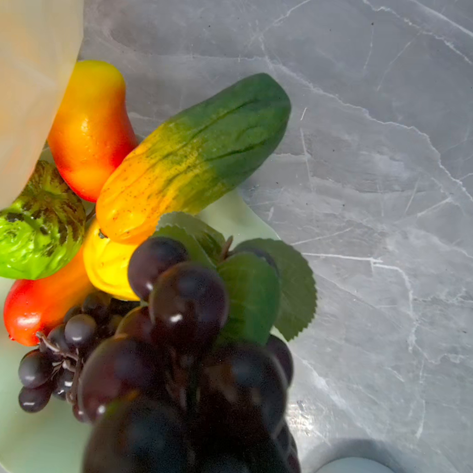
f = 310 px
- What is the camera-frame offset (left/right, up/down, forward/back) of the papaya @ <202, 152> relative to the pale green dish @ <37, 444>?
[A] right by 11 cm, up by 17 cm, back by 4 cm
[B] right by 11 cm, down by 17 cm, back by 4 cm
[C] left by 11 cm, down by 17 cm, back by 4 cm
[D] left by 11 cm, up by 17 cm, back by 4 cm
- A
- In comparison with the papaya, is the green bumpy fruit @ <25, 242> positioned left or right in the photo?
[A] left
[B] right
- A
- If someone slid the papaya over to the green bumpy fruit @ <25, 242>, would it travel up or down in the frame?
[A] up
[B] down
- B
